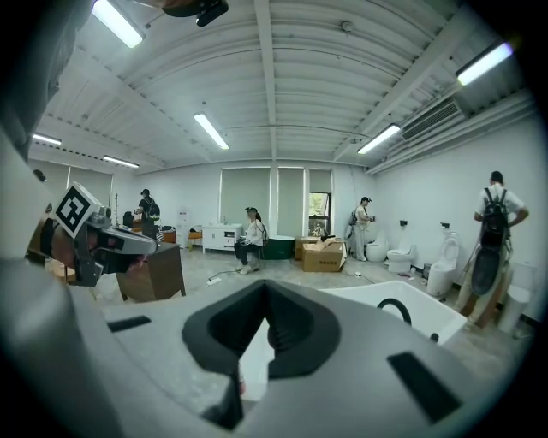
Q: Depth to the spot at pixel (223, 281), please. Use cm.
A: The spot at pixel (223, 281) has a depth from the camera of 195 cm.
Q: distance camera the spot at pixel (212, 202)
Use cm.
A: Relative to the camera, the spot at pixel (212, 202) sits at a depth of 366 cm.
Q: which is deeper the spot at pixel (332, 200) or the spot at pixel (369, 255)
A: When the spot at pixel (332, 200) and the spot at pixel (369, 255) are compared by camera distance, the farther is the spot at pixel (332, 200).
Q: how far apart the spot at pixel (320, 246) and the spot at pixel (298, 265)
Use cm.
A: The segment joining the spot at pixel (320, 246) and the spot at pixel (298, 265) has a length of 66 cm.
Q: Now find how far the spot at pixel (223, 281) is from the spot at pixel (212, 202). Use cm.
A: The Euclidean distance from the spot at pixel (212, 202) to the spot at pixel (223, 281) measures 248 cm.
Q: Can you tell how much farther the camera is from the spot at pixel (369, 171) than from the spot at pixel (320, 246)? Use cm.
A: The spot at pixel (369, 171) sits deeper in the scene than the spot at pixel (320, 246), by 54 cm.
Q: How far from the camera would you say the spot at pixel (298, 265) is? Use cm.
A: The camera is separated from the spot at pixel (298, 265) by 275 cm.
